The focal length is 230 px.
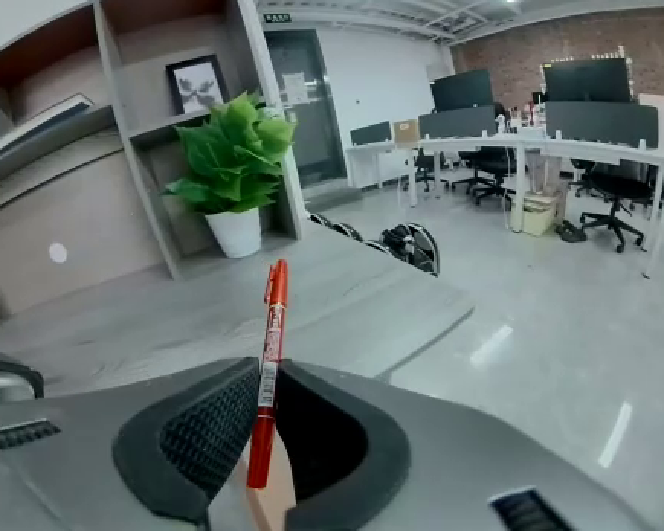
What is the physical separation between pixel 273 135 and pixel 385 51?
172.10 inches

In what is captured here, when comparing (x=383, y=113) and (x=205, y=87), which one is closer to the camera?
(x=205, y=87)

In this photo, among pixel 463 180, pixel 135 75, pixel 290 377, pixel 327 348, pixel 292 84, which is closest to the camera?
pixel 290 377

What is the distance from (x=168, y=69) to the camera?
29.2cm

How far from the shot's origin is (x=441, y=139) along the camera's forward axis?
2.019m

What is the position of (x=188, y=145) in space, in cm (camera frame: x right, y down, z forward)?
(-20.5, -17.8, 26.7)

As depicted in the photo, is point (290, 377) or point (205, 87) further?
point (205, 87)

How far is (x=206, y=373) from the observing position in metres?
0.080

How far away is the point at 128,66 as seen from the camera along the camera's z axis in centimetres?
24.6

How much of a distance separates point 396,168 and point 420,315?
3905 mm

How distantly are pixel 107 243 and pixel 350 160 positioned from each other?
344.0 cm

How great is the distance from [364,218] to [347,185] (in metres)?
1.126

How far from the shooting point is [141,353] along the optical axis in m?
0.210

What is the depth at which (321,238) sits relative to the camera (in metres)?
0.446

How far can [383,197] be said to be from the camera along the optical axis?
10.812 feet

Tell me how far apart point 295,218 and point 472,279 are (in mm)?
1387

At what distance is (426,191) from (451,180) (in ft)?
1.272

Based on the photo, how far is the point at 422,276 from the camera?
0.296 metres

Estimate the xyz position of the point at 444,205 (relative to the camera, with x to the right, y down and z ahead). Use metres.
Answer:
(1.350, -0.673, 2.664)

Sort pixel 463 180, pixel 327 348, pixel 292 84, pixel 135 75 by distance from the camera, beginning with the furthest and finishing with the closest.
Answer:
pixel 463 180 → pixel 292 84 → pixel 135 75 → pixel 327 348

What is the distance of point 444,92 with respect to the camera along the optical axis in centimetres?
183.5

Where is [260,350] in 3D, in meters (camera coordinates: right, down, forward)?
(-0.068, 0.086, 0.217)

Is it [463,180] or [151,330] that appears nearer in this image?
[151,330]
